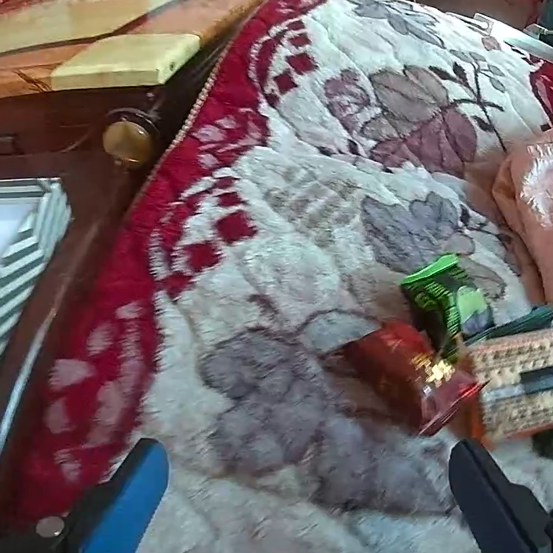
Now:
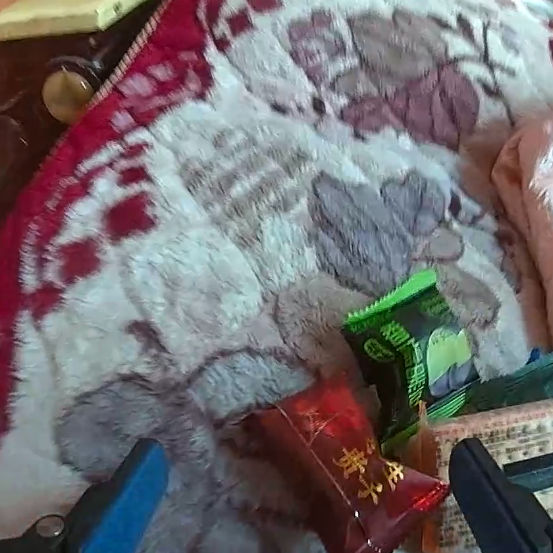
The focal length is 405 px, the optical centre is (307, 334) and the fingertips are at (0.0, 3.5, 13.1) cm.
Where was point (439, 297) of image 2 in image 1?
[461, 270]
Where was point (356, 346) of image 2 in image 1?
[410, 298]
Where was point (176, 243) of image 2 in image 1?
[275, 244]
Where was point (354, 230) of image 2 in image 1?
[396, 235]
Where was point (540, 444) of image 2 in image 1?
[543, 358]
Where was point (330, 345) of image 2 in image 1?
[391, 306]
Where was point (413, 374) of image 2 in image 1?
[449, 313]
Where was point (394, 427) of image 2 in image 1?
[442, 351]
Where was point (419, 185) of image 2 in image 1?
[437, 203]
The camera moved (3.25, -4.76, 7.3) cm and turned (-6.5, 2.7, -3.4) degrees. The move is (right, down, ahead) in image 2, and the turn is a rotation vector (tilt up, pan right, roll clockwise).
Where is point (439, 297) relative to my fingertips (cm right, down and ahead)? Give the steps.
Same point in image 1: (461, 270)
Lens distortion: small
Without the rotation = (461, 270) rotated by (6.5, -2.7, 3.4) degrees = (448, 232)
Parallax in y = 232 - 297 = -65 px
Pixels from centre = 232 - 334 = -102 px
Depth = (focal length * move down - pixels from centre * move ahead) / parallax = (405 * (-4.76) - (-102) * 7.3) / (-65) = (-1927.8 - (-744.6)) / (-65) = -1183.2 / (-65) = 18.2 cm
Right of the camera ~ 6.2 cm
Down from the camera ~ -1.7 cm
Offset = (right, down, depth) - fingertips = (6.2, -1.7, 18.2) - (0.0, 3.5, 13.1) = (6.2, -5.2, 5.1) cm
Between the fingers? no
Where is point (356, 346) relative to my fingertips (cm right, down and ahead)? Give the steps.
Same point in image 1: (410, 298)
Lens distortion: small
Without the rotation = (410, 298) rotated by (6.5, -2.7, 3.4) degrees = (395, 257)
Parallax in y = 257 - 346 = -89 px
Pixels from centre = 257 - 334 = -77 px
Depth = (focal length * move down - pixels from centre * move ahead) / parallax = (405 * (-4.76) - (-77) * 7.3) / (-89) = (-1927.8 - (-562.1)) / (-89) = -1365.7 / (-89) = 15.3 cm
Right of the camera = (x - centre x) * depth / focal length = (356 - 307) * 15.3 / 405 = 1.9 cm
Down from the camera = (y - centre y) * depth / focal length = (346 - 334) * 15.3 / 405 = 0.5 cm
Offset = (right, down, depth) - fingertips = (1.9, 0.5, 15.3) - (0.0, 3.5, 13.1) = (1.9, -3.0, 2.2) cm
Between the fingers? no
